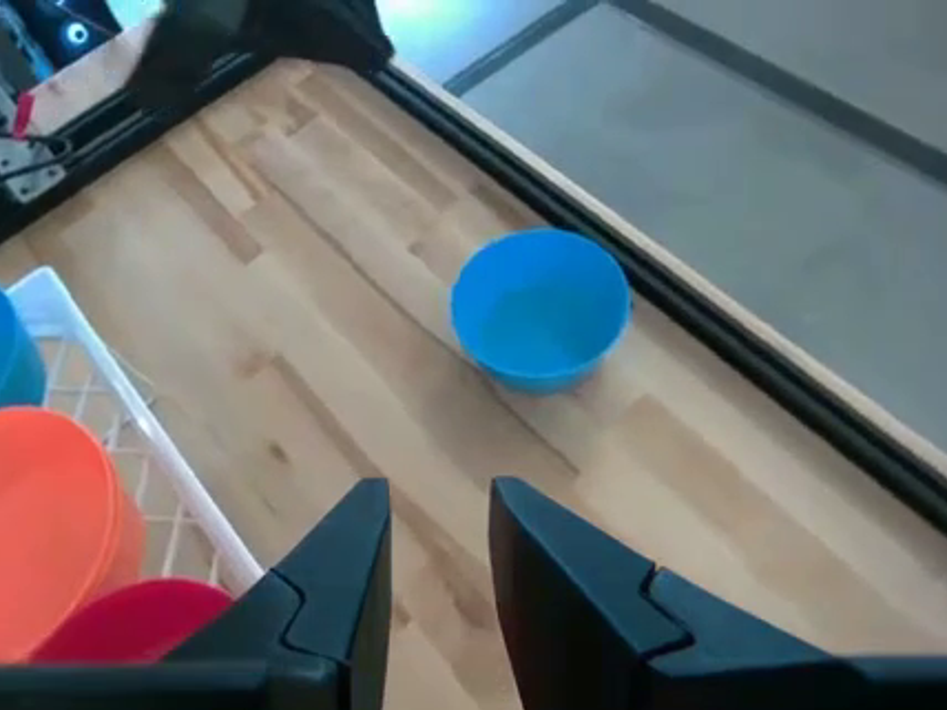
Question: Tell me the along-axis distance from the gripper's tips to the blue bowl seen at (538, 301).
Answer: Around 42.2cm.

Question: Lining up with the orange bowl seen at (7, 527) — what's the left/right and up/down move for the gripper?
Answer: 19.8cm left, 13.0cm down.

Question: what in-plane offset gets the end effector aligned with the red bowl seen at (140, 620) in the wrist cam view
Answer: 11.1cm left, 13.4cm down.

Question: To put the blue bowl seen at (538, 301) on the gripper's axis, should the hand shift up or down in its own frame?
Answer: Down.

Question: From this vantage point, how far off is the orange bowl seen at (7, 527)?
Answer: Around 35.4cm.

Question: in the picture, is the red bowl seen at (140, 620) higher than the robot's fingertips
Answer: No.

